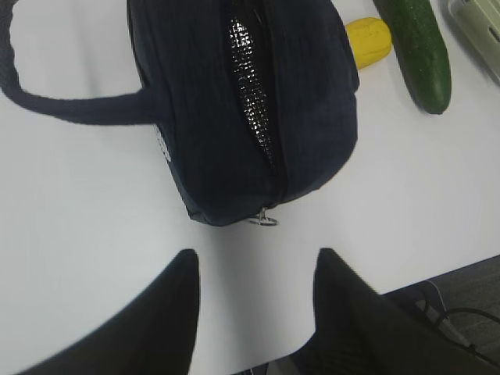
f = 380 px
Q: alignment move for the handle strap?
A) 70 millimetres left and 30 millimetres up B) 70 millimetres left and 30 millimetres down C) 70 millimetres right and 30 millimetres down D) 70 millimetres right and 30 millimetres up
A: A
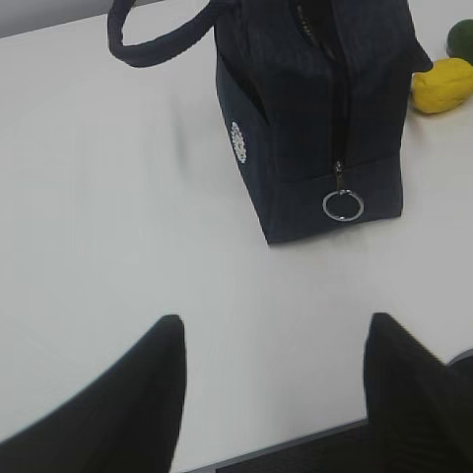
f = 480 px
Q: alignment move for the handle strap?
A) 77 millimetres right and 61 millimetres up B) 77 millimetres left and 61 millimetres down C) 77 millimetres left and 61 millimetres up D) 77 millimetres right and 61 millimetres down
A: C
